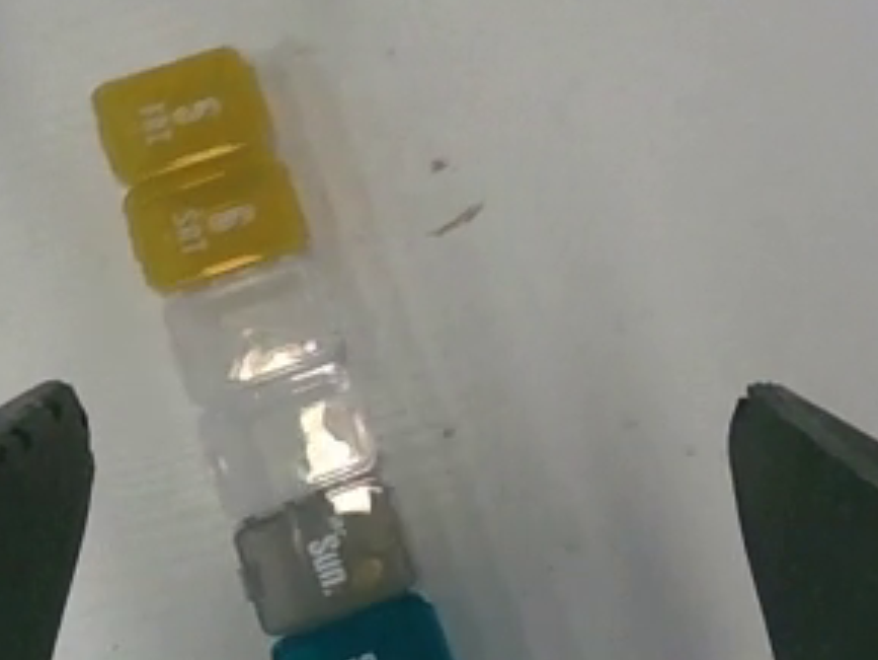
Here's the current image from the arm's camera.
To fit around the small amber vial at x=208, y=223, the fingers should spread 2.9 centimetres.
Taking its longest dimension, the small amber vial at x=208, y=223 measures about 4.1 centimetres.
